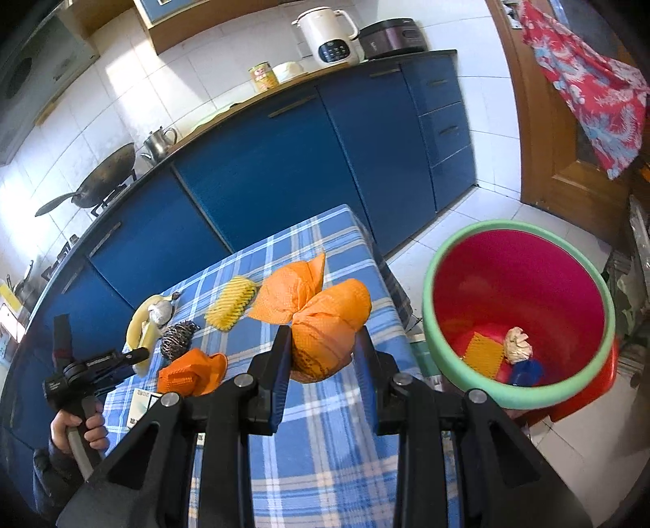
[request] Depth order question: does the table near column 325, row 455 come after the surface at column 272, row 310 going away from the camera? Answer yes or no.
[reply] Yes.
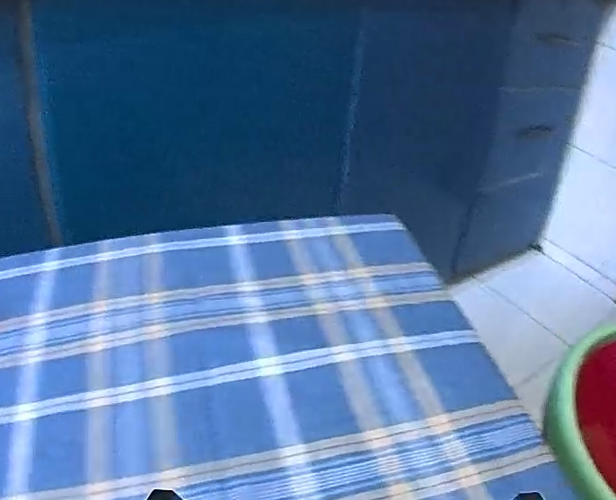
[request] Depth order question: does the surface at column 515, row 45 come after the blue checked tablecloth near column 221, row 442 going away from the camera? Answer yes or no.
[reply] Yes.
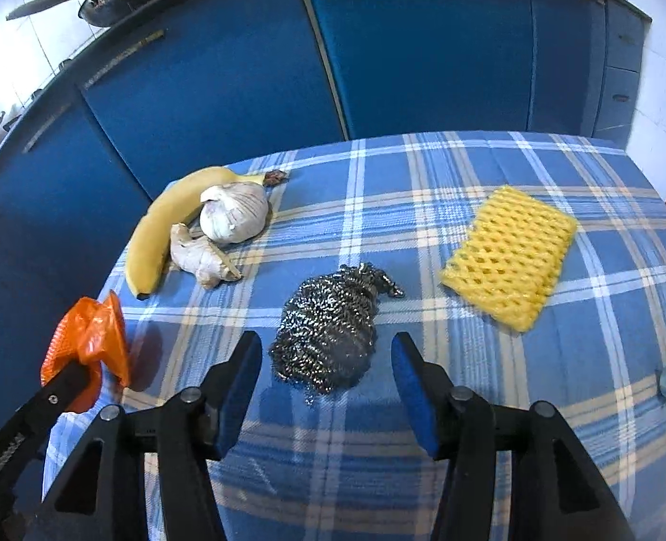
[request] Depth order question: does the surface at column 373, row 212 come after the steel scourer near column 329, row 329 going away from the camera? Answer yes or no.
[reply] Yes.
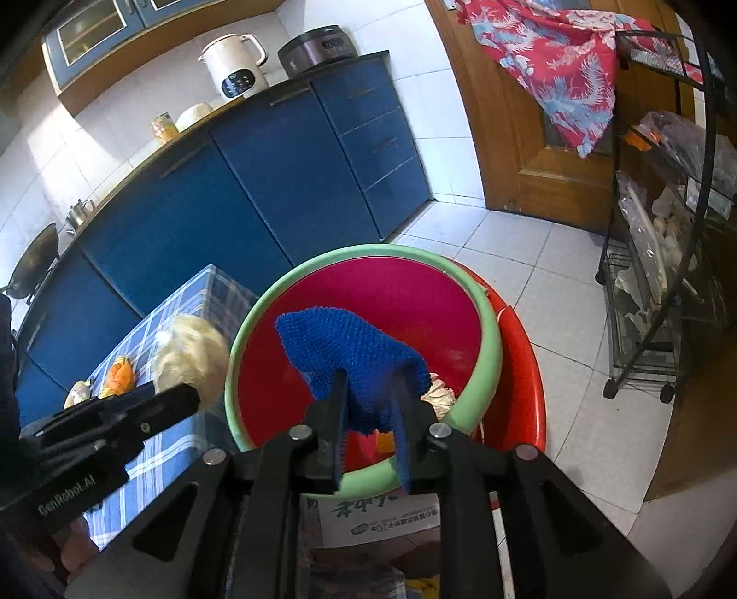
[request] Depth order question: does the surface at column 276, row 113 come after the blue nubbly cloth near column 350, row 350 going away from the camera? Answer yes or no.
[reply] Yes.
